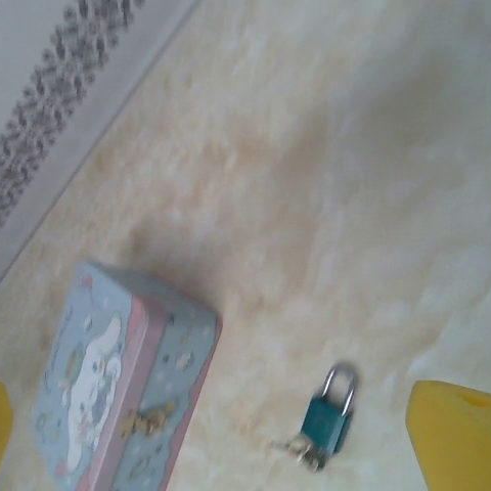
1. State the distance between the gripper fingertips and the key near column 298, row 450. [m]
0.193 m.
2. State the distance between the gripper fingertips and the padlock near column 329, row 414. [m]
0.169 m.
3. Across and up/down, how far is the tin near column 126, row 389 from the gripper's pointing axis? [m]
0.055 m to the left; 0.133 m down.
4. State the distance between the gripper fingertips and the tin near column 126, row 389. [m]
0.199 m.
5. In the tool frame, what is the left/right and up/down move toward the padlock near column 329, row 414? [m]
0.072 m to the right; 0.116 m down.
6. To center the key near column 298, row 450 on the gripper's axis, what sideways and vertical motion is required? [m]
0.058 m to the right; 0.152 m down.
